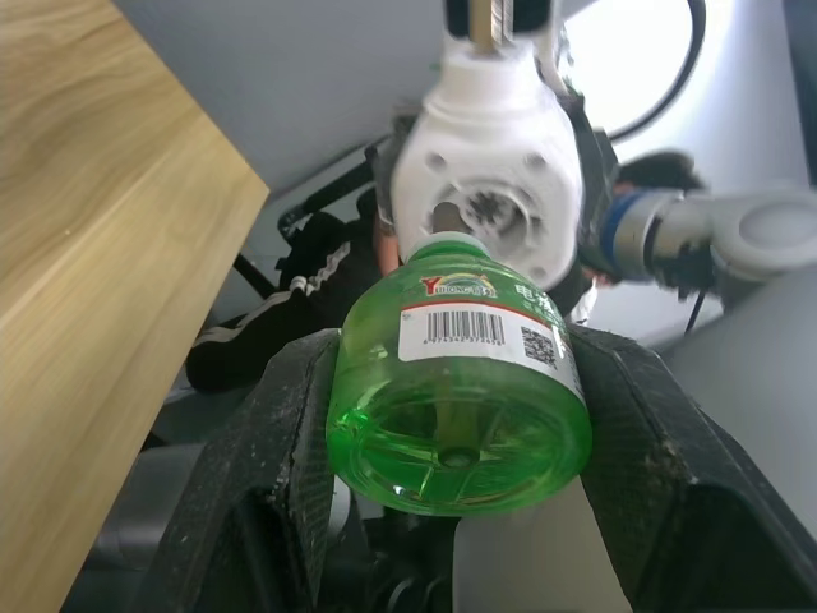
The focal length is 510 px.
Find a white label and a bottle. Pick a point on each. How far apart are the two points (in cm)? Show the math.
White label: pixel (441, 328), depth ~ 7.5 cm
Bottle: pixel (457, 411), depth ~ 7.3 cm
Gap in the image plane ~ 1.2 cm
Depth gap = 7.5 - 7.3 = 0.2 cm
Total distance = sqrt(gap in the image plane**2 + depth gap**2) = sqrt(1.2**2 + 0.2**2) = 1.2 cm
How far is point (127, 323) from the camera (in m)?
0.317
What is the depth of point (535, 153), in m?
0.121
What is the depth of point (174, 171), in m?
0.425
